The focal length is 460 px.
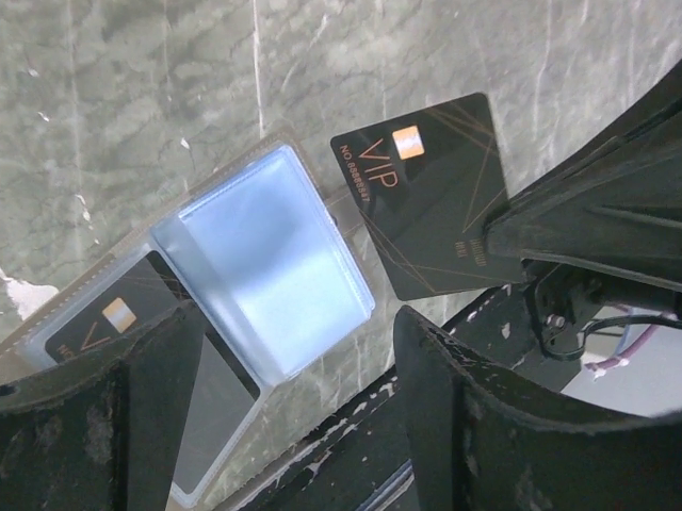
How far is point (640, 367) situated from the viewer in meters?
0.483

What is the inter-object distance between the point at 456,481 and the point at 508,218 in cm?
10.8

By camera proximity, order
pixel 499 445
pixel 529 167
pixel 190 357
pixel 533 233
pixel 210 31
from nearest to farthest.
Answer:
pixel 499 445 → pixel 190 357 → pixel 533 233 → pixel 210 31 → pixel 529 167

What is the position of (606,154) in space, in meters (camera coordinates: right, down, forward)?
(0.085, -0.032, 0.151)

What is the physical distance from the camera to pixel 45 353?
0.144 meters

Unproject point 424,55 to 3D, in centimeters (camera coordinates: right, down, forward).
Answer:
(4.8, -11.5, 26.7)

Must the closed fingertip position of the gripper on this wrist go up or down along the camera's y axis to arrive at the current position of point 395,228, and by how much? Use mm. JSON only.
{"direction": "up", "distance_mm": 29}

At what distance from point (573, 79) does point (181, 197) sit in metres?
0.313

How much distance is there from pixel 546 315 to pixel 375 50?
0.233 metres

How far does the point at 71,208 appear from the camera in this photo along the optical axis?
0.560 feet

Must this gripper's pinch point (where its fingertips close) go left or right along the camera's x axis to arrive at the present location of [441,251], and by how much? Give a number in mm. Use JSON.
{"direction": "right", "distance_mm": 55}

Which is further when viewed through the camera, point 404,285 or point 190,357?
point 404,285

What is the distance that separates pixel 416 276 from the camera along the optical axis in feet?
0.643

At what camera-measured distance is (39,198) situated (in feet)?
0.539

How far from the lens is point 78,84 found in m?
0.167

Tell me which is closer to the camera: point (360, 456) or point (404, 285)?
point (404, 285)

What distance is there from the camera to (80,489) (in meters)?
0.070

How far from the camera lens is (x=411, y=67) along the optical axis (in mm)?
262

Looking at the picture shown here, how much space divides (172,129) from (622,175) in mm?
166

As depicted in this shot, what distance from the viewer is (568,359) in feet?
1.270

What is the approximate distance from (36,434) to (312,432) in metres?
0.208

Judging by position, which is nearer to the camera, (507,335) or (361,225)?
(361,225)

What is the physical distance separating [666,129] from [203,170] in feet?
0.547

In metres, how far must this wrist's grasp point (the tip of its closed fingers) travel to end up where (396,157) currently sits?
0.064

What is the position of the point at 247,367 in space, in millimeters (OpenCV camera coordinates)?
(-43, 52, 209)

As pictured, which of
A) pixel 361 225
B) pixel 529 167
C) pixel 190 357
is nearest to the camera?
pixel 190 357

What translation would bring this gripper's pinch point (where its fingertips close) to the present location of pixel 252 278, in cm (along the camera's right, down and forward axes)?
(-2.5, -0.8, 5.2)
